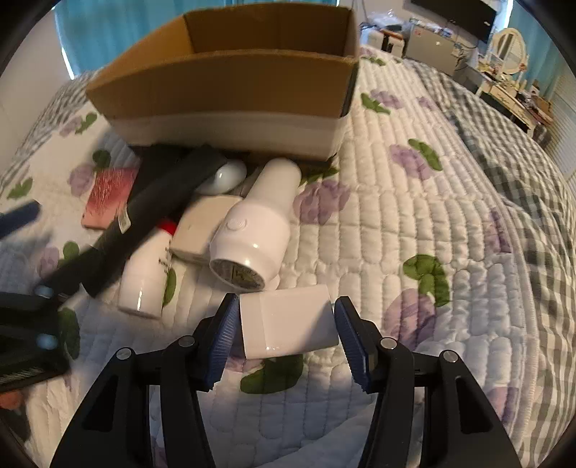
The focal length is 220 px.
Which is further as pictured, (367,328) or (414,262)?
(414,262)

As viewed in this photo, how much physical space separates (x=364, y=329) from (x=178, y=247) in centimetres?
13.3

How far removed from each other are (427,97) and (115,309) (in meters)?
0.458

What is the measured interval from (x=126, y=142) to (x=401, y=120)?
0.300 metres

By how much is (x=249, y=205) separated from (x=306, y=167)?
77mm

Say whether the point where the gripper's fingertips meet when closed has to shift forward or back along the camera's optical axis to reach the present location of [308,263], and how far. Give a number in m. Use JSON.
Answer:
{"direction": "forward", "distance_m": 0.020}

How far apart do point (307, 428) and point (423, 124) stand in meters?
0.314

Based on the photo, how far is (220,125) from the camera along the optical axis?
138mm

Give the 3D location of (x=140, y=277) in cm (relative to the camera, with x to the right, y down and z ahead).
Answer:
(-9.9, 2.4, 12.5)

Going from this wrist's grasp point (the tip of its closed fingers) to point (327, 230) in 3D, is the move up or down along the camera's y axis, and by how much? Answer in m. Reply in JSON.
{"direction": "up", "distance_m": 0.045}

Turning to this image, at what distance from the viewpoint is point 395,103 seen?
218 mm

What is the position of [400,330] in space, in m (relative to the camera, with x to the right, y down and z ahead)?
(0.074, 0.058, 0.123)

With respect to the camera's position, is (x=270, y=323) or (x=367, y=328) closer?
(x=367, y=328)

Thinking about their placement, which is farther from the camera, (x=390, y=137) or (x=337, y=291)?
(x=390, y=137)

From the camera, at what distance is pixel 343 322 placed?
0.098 m

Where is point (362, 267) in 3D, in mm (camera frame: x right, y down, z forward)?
(49, 17, 140)

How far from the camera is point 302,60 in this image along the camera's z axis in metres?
0.085

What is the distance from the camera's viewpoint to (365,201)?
15.6cm

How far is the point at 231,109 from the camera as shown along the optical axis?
124 mm

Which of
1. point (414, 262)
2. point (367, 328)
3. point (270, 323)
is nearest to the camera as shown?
point (367, 328)

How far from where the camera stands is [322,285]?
12.4 cm

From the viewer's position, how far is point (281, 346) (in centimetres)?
11.0

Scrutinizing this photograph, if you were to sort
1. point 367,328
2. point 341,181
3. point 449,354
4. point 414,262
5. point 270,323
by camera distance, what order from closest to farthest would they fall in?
1. point 449,354
2. point 367,328
3. point 270,323
4. point 414,262
5. point 341,181

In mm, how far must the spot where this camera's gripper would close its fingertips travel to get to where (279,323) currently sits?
17

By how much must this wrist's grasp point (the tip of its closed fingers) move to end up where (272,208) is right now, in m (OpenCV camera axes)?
(-0.010, -0.056, 0.001)

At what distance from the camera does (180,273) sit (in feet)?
0.502

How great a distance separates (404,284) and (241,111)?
15.7cm
